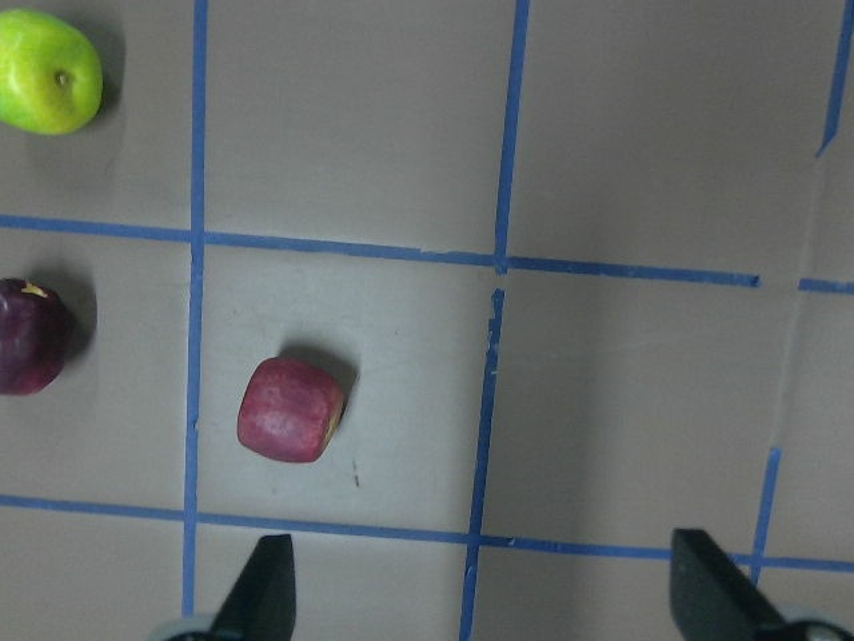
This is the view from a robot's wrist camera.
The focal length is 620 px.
The lateral move that lines the hand up with the apple @ (x=291, y=406) is 11 cm to the left.
To be level with the apple @ (x=291, y=406), the gripper must still advance 28 cm.
